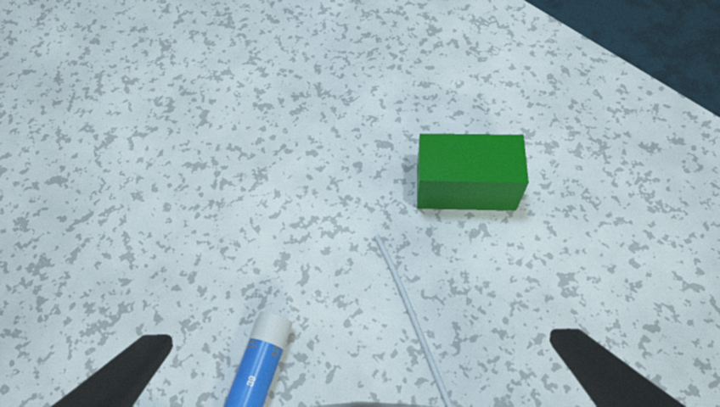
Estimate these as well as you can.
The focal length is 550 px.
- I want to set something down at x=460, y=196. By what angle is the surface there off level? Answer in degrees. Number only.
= 90
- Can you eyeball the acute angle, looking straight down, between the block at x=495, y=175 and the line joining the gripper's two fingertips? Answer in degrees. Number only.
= 4
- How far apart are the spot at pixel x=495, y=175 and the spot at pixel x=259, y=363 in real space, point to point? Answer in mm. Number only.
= 179
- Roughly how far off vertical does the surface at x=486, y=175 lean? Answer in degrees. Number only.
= 90
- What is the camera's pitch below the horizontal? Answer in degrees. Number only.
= 62
